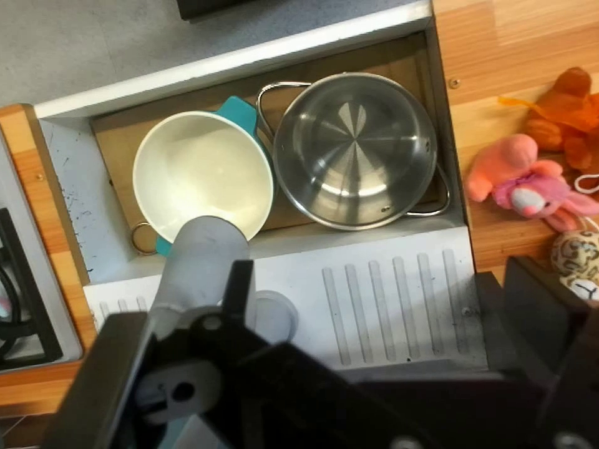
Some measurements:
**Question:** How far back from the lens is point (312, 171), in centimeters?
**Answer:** Close to 39.9 cm.

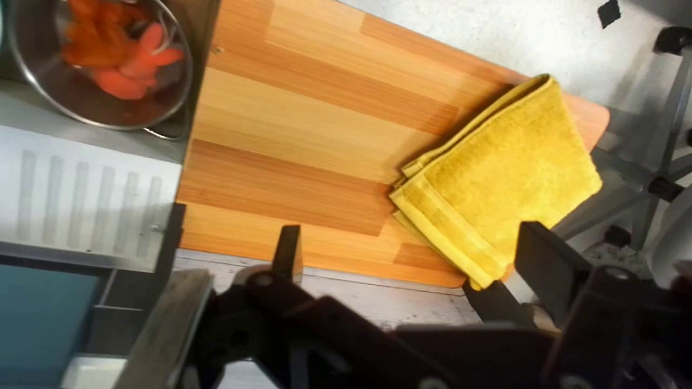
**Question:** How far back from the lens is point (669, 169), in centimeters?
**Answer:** Close to 107.9 cm.

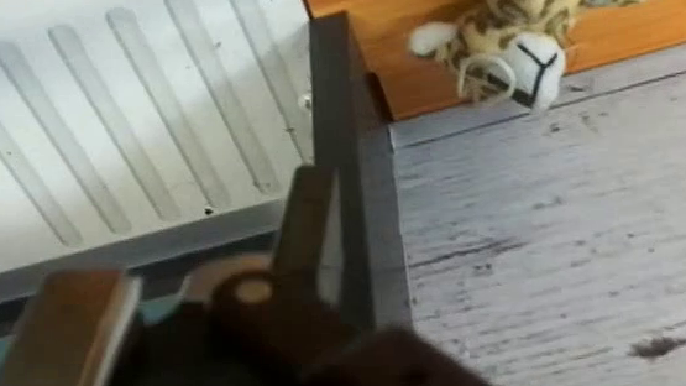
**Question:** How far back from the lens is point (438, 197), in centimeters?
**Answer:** Close to 26.2 cm.

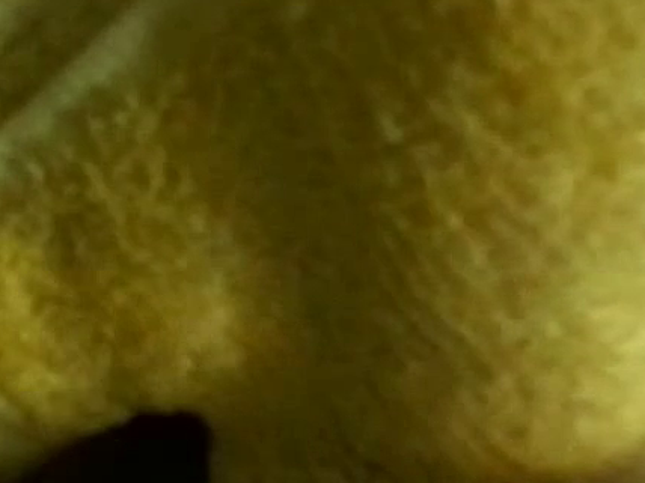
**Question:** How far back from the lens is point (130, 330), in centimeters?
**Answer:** Close to 11.8 cm.

